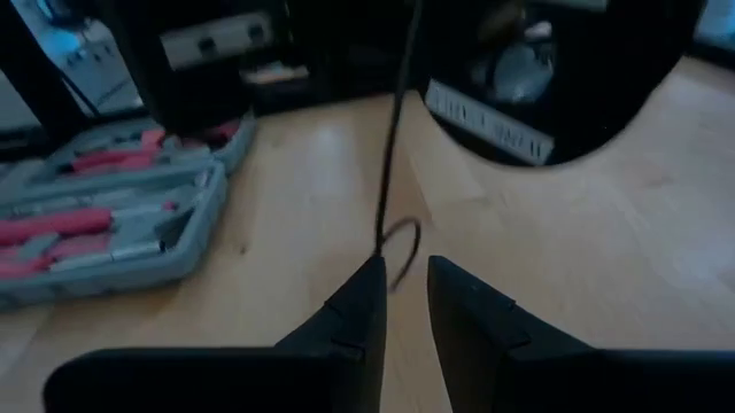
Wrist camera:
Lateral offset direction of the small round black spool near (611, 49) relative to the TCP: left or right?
Right
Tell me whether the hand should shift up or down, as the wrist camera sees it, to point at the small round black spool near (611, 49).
Up
